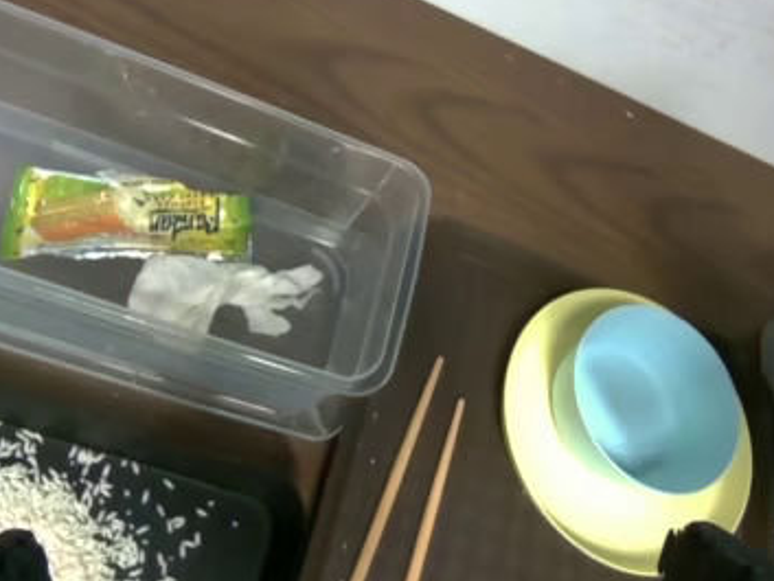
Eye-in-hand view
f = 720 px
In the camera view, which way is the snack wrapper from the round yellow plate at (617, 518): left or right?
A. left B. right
A
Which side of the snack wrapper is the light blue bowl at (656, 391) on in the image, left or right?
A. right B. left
A
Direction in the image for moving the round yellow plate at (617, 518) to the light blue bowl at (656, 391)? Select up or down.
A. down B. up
B
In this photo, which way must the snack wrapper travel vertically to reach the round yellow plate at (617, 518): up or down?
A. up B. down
B
